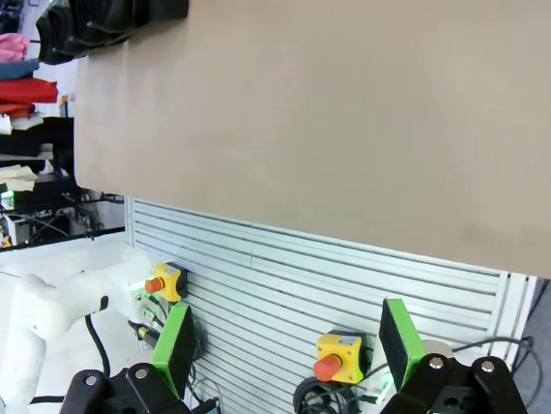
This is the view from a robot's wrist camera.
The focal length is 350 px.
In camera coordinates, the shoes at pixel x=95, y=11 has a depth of fifty-five centimetres.
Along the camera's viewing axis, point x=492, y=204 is thirty-three centimetres out.
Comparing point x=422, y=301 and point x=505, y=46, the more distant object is point x=422, y=301.
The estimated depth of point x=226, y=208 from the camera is fifty-six centimetres.
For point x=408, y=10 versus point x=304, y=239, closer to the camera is point x=408, y=10.
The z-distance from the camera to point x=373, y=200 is forty-one centimetres.
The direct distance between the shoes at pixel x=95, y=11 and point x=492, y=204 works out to seventy-three centimetres.
